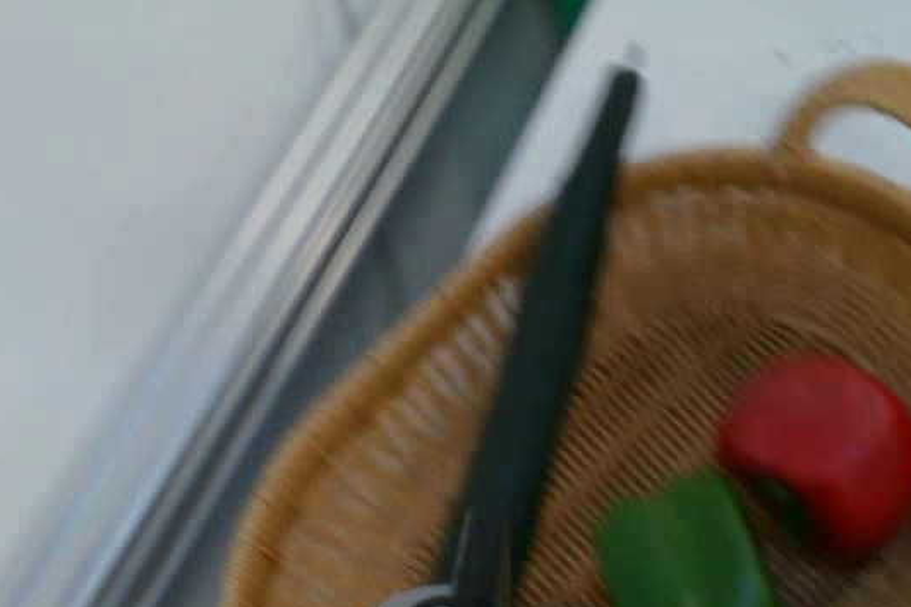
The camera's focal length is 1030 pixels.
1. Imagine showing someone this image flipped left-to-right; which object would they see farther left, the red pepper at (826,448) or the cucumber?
the red pepper
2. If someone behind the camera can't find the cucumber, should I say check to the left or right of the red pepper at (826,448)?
left
